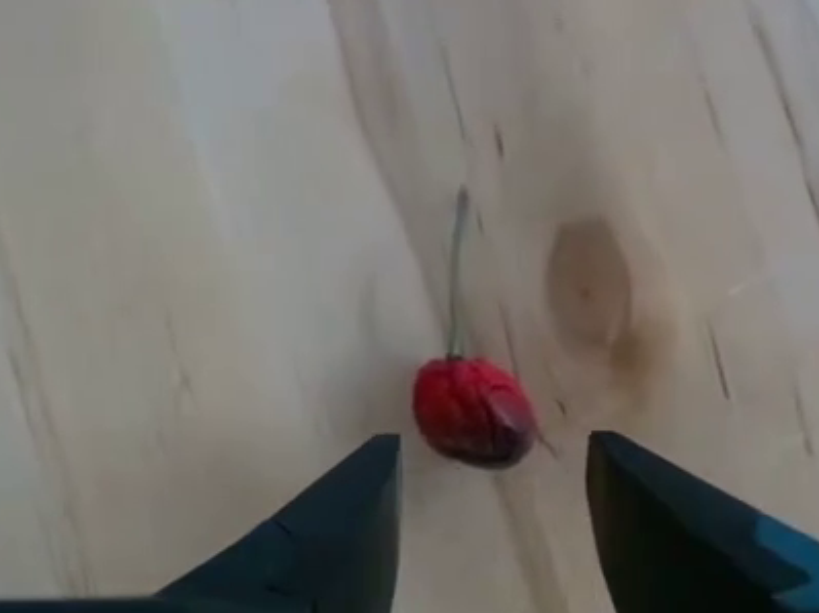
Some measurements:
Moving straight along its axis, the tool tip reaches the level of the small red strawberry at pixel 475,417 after 0.4 inches.
